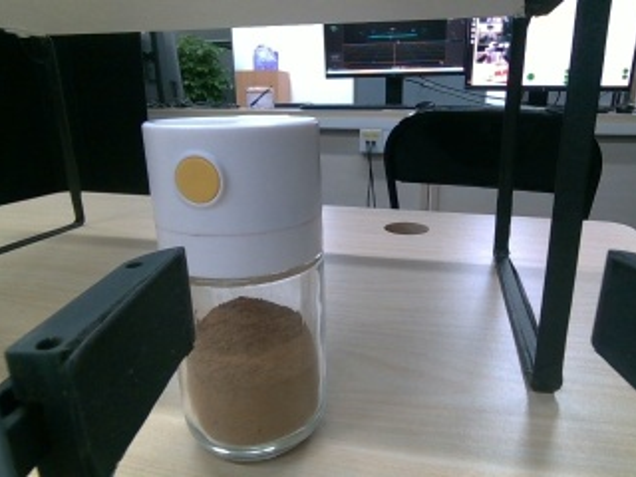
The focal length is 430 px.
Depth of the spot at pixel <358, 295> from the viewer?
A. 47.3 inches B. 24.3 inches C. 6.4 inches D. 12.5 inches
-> D. 12.5 inches
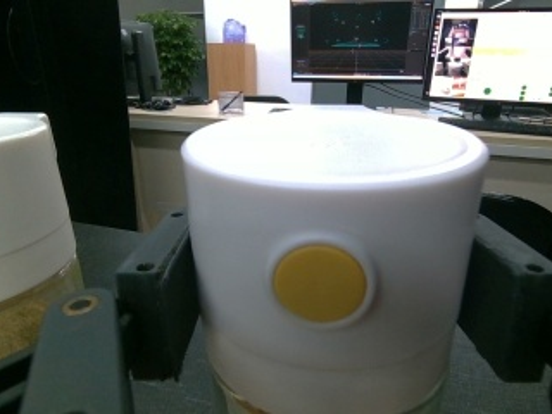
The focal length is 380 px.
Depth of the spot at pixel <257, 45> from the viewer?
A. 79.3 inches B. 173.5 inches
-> B. 173.5 inches
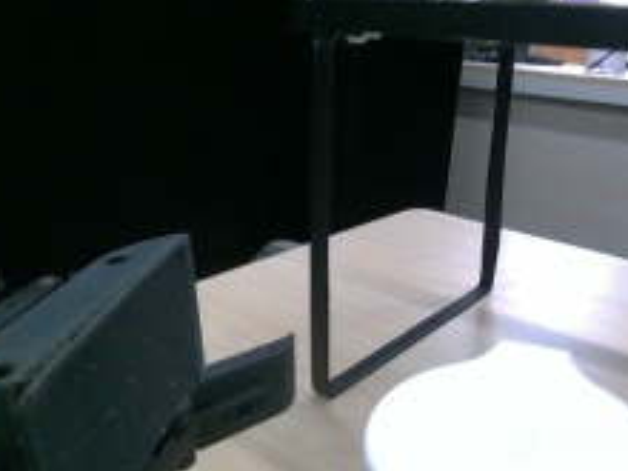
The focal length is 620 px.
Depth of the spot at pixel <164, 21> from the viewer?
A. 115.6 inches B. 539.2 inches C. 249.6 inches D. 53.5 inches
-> D. 53.5 inches
